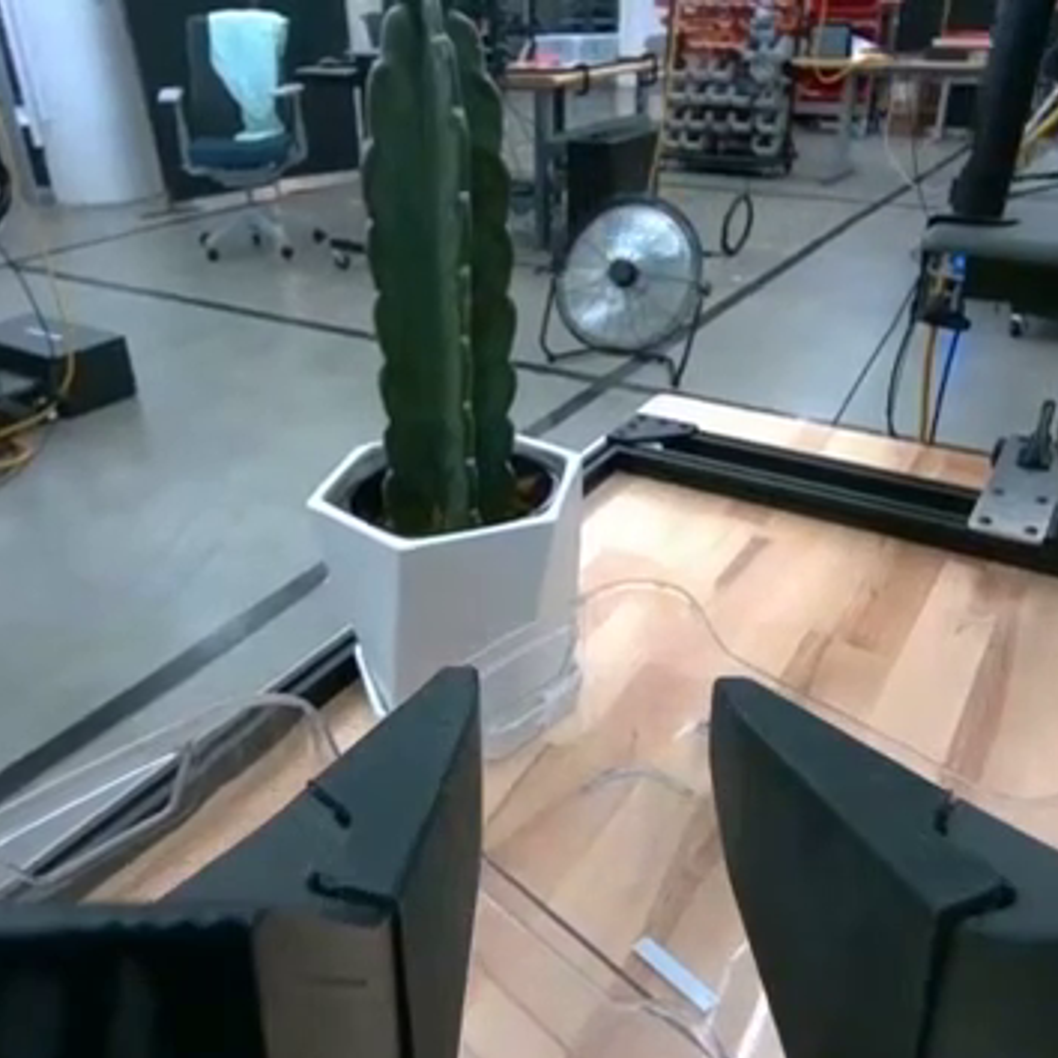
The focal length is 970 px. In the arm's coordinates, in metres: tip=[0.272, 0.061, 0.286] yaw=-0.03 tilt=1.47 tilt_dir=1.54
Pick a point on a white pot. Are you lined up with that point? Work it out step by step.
White pot: pixel (455, 599)
Going straight down, the gripper lands: below the picture
Offset right in the picture ≈ -0.037 m
Offset up in the picture ≈ 0.320 m
Picture right, in the arm's axes = (cos(yaw), sin(yaw)) = (cos(-0.03), sin(-0.03)) = (1.000, -0.030)
Picture up, in the arm's axes = (-sin(yaw), cos(yaw)) = (0.030, 1.000)
Move = offset right * picture right + offset up * picture up = -0.037 * (1.000, -0.030) + 0.320 * (0.030, 1.000) = (-0.027, 0.321) m
New position = tip + move = (0.272, 0.061) + (-0.027, 0.321) = (0.245, 0.382) m
Length of the move = sqrt((-0.027)^2 + 0.321^2) = 0.322 m
Lined up (within 0.02 m)? 0.322 >= 0.02, so no
